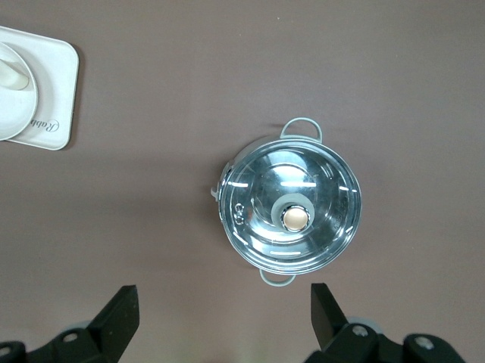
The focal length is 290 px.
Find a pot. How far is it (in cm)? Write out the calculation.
Location: (304, 226)
Endpoints: (231, 242), (347, 165)
Size in the image = √((347 − 231)² + (242 − 165)²) = 139 px
Real size ≈ 23.8 cm
Depth = focal length × real size ÷ size in the image = 290 × 23.8 ÷ 139 = 49.7 cm
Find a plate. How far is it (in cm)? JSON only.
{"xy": [17, 103], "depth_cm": 60.0}
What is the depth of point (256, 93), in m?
0.596
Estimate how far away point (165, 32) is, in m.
0.577
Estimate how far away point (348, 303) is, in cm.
67.9
